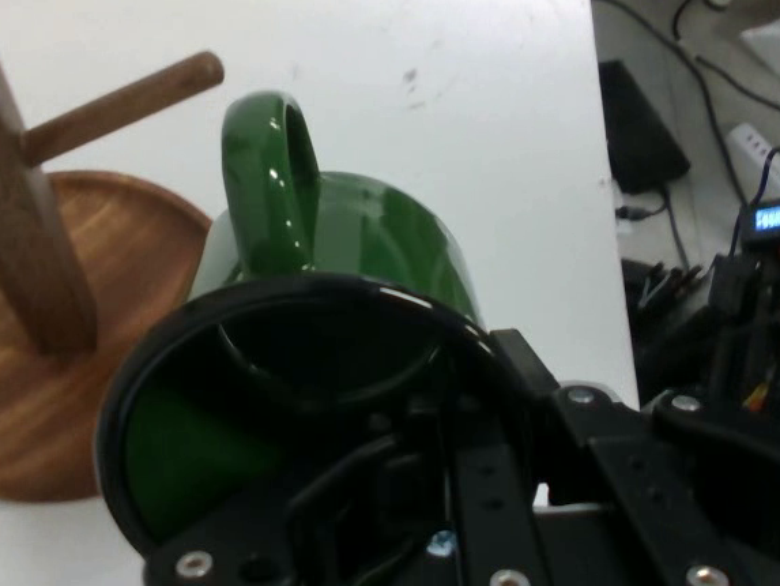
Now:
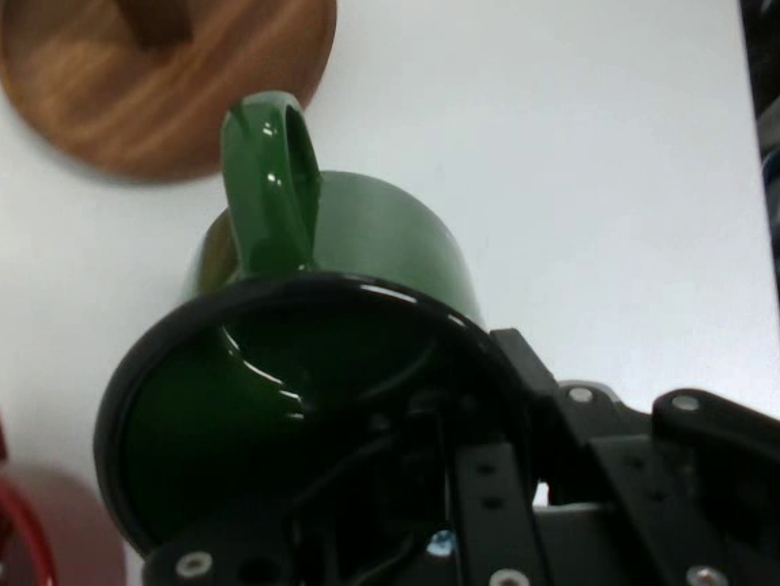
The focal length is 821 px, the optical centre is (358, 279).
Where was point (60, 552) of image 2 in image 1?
out of view
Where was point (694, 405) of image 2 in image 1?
on the gripper
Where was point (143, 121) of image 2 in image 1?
[27, 435]
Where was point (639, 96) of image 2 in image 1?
hidden
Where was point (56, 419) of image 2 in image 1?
out of view
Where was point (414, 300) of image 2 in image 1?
moved
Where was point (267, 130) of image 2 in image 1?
moved
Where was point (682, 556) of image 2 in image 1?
on the gripper
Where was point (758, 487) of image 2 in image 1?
on the gripper
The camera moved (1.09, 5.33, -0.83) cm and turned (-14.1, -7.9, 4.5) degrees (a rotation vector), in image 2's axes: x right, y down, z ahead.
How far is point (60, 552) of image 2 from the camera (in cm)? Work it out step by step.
In image 1: out of view, so can't triangulate
Estimated depth ≈ 26.2 cm
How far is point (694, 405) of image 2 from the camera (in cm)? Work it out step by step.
In image 1: it moves with the camera, so can't triangulate
Estimated depth ≈ 14.7 cm
